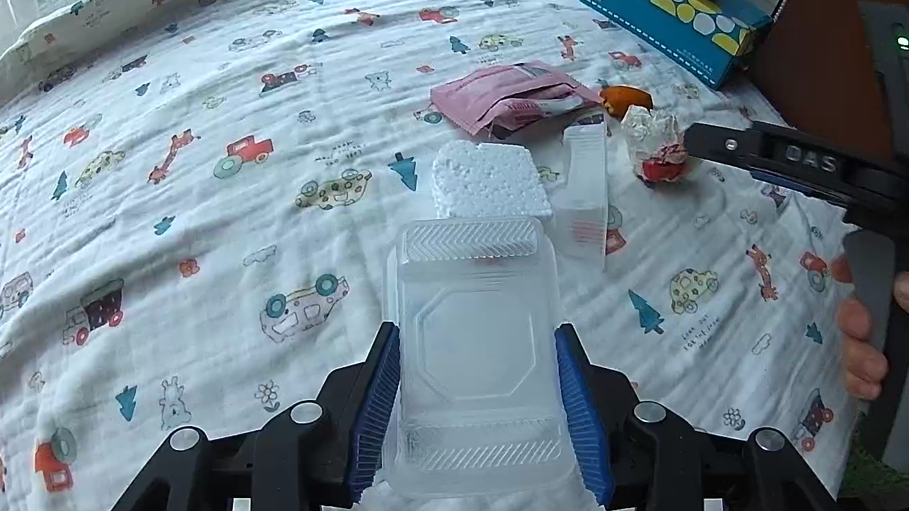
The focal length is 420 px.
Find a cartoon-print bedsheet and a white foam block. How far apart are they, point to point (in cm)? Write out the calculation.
Cartoon-print bedsheet: at (183, 181), depth ≈ 23.5 cm
White foam block: at (488, 178), depth ≈ 24.2 cm
Difference in the image plane ≈ 20.4 cm
Depth difference = 24.2 - 23.5 = 0.7 cm
Distance = sqrt(difference in the image plane^2 + depth difference^2) = sqrt(20.4^2 + 0.7^2) = 20.4 cm
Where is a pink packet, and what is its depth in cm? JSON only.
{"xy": [544, 91], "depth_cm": 31.4}
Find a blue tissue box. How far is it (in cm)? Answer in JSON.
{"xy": [705, 35], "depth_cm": 37.8}
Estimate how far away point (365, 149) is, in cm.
27.4
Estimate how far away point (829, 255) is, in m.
0.28
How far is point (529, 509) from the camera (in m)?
0.16
